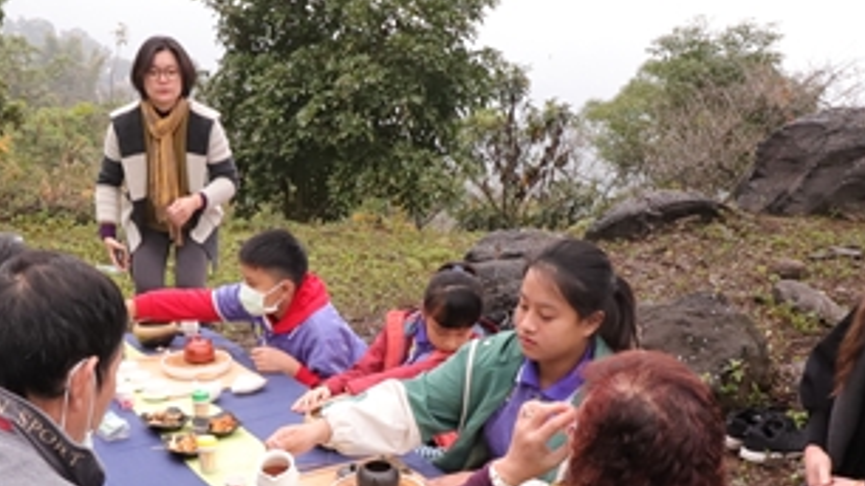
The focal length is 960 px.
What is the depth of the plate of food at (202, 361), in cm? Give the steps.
Edge pixels: (160, 370), (245, 370)
Actual size ~ 36.6 cm
Size in the image = 245 - 160 = 85 px
Distance = focal length * actual size / size in the image = 960 * 36.6 / 85 = 413.4 cm
